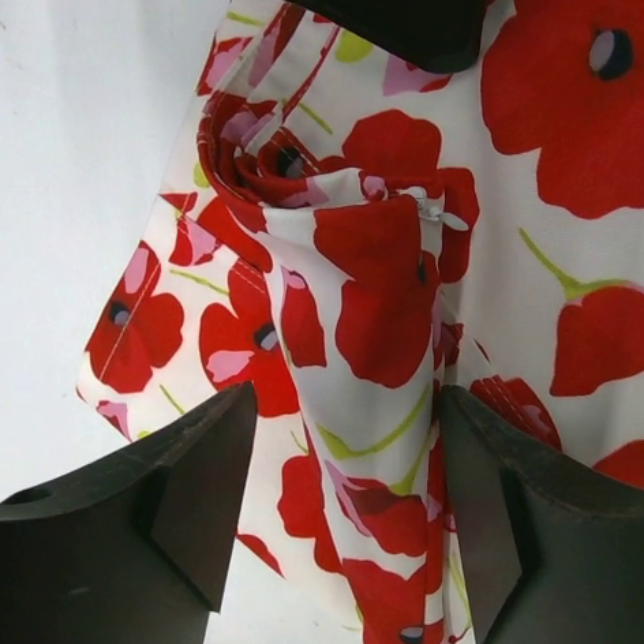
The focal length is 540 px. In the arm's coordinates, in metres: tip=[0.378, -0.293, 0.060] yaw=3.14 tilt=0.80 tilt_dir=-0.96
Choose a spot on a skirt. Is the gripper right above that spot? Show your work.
Skirt: pixel (583, 164)
Going straight down, the gripper lands at: (345, 393)
Error right in the picture ~ 0.052 m
Error up in the picture ~ 0.061 m
Picture right, in the arm's axes = (cos(yaw), sin(yaw)) = (cos(3.14), sin(3.14)) = (-1.000, 0.002)
Picture up, in the arm's axes = (-sin(yaw), cos(yaw)) = (-0.002, -1.000)
Move = error right * picture right + error up * picture up = 0.052 * (-1.000, 0.002) + 0.061 * (-0.002, -1.000) = (-0.052, -0.061) m
Target = tip + move = (0.378, -0.293) + (-0.052, -0.061) = (0.326, -0.354) m
Length of the move = sqrt((-0.052)**2 + (-0.061)**2) = 0.080 m
Lined up (within 0.02 m)? 0.080 >= 0.02, so no
